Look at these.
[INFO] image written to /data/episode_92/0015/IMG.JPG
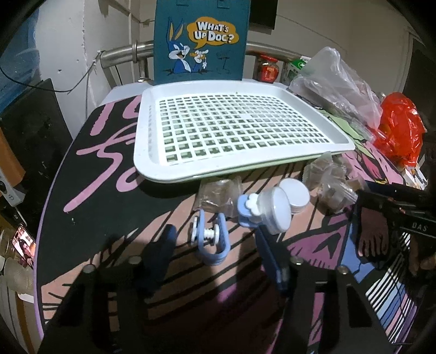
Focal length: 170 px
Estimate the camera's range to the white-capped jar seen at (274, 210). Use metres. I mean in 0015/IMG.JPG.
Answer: 0.116 metres
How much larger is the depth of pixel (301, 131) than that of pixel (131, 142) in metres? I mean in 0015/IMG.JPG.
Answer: 0.038 metres
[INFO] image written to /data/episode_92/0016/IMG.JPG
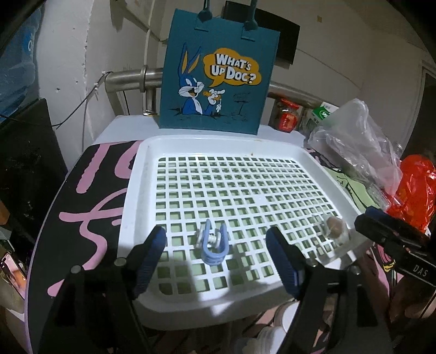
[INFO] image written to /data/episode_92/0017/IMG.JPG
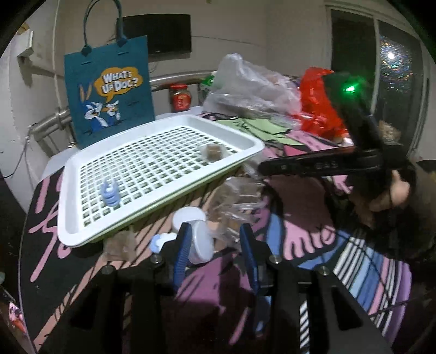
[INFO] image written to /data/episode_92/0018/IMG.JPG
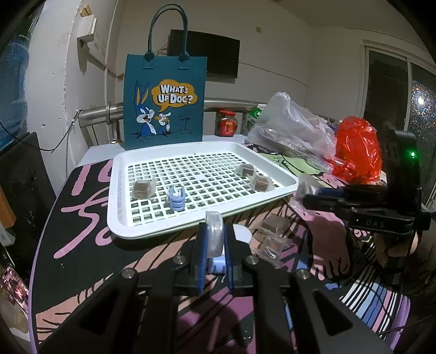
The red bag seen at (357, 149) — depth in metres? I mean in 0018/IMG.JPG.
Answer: 0.361 metres
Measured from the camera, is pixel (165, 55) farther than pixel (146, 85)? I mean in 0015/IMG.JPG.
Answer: nope
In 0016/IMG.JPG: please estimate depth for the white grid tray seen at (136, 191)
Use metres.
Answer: 0.159 metres
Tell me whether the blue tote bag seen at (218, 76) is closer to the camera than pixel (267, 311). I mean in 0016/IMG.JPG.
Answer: nope
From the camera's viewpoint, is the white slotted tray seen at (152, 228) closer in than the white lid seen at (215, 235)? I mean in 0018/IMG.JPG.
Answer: nope
